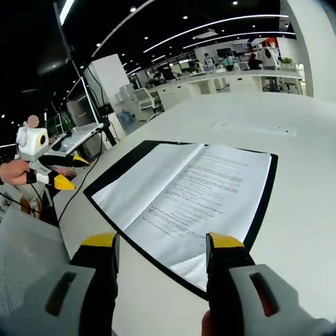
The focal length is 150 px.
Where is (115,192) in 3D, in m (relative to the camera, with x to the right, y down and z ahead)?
(-0.135, 0.065, 0.364)

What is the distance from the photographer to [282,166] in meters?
0.25

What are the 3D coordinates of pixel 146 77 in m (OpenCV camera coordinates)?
(-0.752, -3.404, 4.749)

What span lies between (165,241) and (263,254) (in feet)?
0.49

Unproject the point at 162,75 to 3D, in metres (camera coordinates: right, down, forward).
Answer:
(-0.143, -3.296, 4.506)

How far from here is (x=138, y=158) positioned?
0.49 metres

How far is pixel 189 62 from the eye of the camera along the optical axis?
443.3cm

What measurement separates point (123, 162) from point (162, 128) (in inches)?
10.20

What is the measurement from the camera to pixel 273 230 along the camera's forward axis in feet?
0.54

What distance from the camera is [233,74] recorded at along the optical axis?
1919 mm

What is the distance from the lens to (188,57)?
444.0cm

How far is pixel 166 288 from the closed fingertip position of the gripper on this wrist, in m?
0.10

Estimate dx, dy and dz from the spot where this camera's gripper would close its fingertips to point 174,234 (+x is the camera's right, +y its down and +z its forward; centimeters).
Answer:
(1.4, 3.9, 8.8)

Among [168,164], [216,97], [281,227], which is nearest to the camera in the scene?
[281,227]

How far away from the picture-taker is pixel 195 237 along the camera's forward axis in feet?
0.64

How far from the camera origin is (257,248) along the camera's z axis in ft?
0.51

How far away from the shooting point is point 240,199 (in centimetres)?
22.5

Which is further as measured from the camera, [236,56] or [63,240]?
[236,56]

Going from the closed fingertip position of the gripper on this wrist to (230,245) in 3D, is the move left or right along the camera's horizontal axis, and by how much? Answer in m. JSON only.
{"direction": "right", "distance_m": 0.046}

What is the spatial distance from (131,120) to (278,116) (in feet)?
13.06

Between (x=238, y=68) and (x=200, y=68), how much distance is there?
2.46 metres

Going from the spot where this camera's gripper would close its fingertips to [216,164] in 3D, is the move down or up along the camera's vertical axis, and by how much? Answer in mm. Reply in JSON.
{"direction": "up", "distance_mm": 71}

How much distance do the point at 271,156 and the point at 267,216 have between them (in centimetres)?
16.2

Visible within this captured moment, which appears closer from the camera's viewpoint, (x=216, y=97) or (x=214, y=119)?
(x=214, y=119)

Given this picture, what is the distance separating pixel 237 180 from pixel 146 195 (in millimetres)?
190

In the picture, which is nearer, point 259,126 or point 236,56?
point 259,126

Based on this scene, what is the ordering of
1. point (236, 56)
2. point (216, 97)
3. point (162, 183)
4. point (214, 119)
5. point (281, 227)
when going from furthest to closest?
point (236, 56) > point (216, 97) > point (214, 119) > point (162, 183) > point (281, 227)
